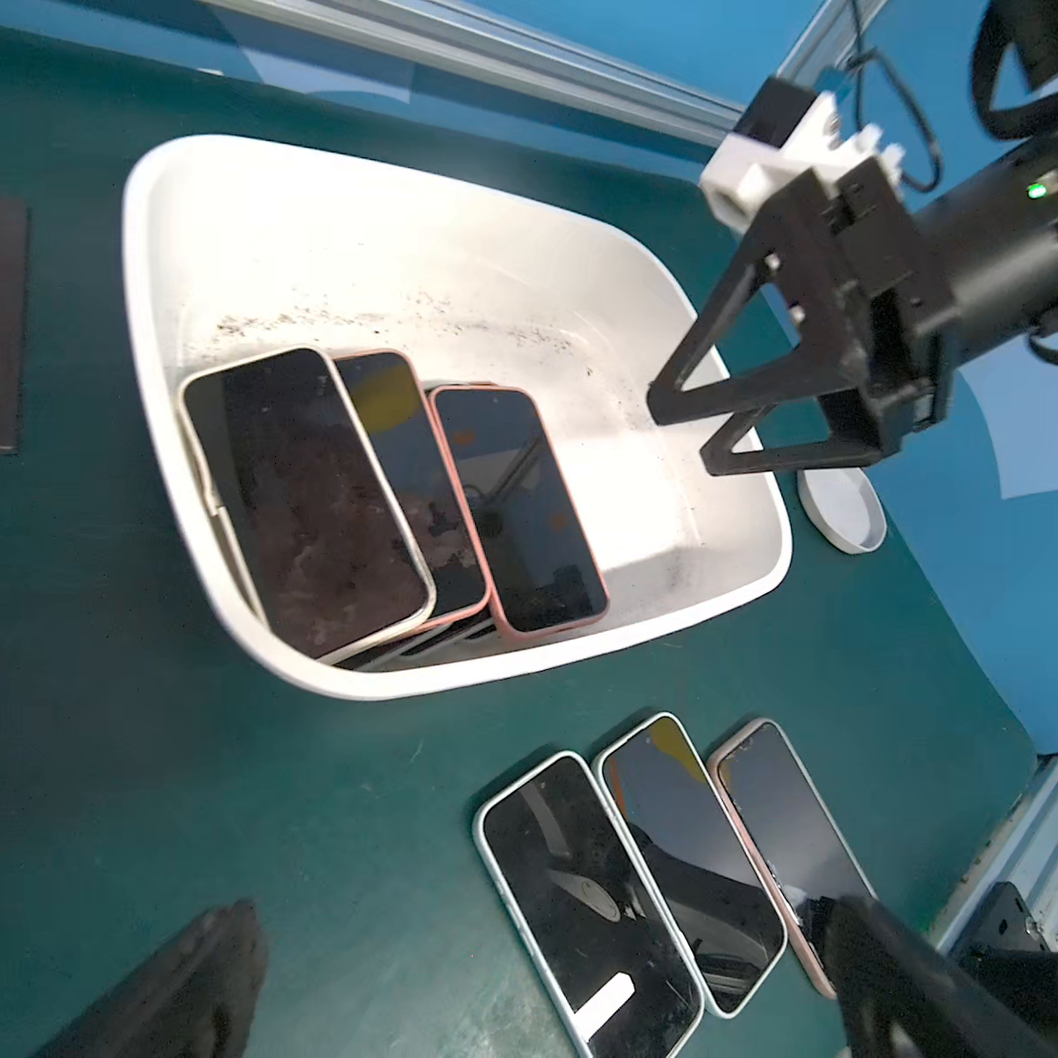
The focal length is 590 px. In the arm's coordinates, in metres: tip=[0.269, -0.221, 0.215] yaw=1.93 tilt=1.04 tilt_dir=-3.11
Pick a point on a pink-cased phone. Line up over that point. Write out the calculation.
Pink-cased phone: at (468, 387)
Where the gripper would land: (324, 908)
Error right in the picture ~ 0.032 m
Error up in the picture ~ 0.257 m
Picture right, in the arm's axes = (cos(yaw), sin(yaw)) = (cos(1.93), sin(1.93)) = (-0.352, 0.936)
Picture up, in the arm's axes = (-sin(yaw), cos(yaw)) = (-0.936, -0.352)
Move = error right * picture right + error up * picture up = 0.032 * (-0.352, 0.936) + 0.257 * (-0.936, -0.352) = (-0.252, -0.061) m
Goal = tip + move = (0.269, -0.221) + (-0.252, -0.061) = (0.017, -0.282) m
Distance to move = sqrt((-0.252)**2 + (-0.061)**2) = 0.259 m
Already lined up (within 0.02 m)? 0.259 >= 0.02, so no
